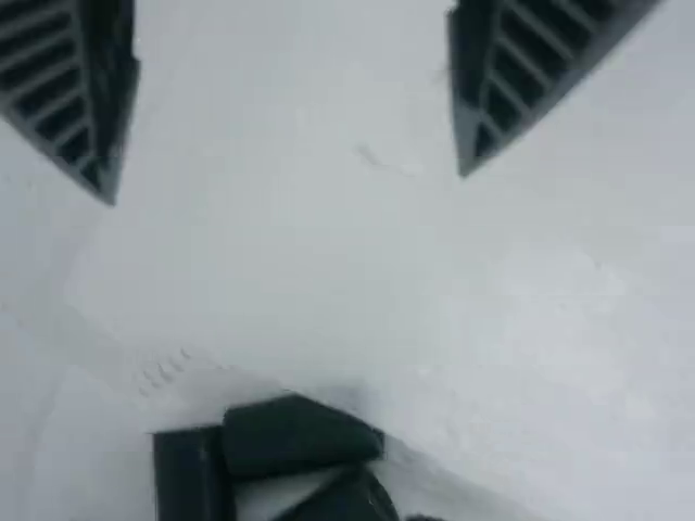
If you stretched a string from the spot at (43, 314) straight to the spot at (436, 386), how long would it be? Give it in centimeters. 19.2
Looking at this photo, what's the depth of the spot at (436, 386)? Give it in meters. 0.242
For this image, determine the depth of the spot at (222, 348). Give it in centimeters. 23.9
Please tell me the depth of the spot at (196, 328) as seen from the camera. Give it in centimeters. 23.8
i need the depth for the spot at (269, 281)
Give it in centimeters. 23.6
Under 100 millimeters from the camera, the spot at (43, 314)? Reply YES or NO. NO
